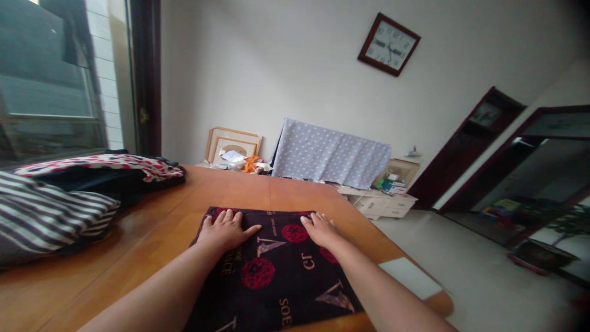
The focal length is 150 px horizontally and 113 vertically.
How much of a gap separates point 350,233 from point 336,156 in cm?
120.6

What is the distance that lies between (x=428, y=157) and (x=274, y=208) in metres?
2.72

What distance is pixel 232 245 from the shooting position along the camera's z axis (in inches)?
12.89

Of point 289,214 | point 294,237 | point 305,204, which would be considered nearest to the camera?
point 294,237

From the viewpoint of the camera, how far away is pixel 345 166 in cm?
169.2

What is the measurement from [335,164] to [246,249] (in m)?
1.44

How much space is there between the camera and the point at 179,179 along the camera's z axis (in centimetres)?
61.0

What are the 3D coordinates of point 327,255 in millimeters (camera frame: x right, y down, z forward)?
(82, 301, 393)

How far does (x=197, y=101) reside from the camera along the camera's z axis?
4.755 feet

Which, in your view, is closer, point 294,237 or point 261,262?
point 261,262

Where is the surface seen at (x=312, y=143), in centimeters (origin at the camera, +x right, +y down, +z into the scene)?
(16.1, -35.2, 143.9)

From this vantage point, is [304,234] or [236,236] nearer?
[236,236]

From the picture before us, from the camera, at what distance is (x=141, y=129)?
42.75 inches

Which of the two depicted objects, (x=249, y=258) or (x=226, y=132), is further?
(x=226, y=132)

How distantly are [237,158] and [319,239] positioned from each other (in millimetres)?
1343

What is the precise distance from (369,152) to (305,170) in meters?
0.77

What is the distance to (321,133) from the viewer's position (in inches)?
55.50

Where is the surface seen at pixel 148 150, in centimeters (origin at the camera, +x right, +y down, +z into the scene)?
(-119.2, -21.3, 118.9)

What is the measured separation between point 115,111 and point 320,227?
1.73 metres

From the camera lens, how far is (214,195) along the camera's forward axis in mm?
584

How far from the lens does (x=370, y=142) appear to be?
1.61 meters

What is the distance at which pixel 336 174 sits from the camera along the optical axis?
171.0 cm

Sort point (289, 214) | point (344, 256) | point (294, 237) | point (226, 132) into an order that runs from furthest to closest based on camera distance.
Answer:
1. point (226, 132)
2. point (289, 214)
3. point (294, 237)
4. point (344, 256)
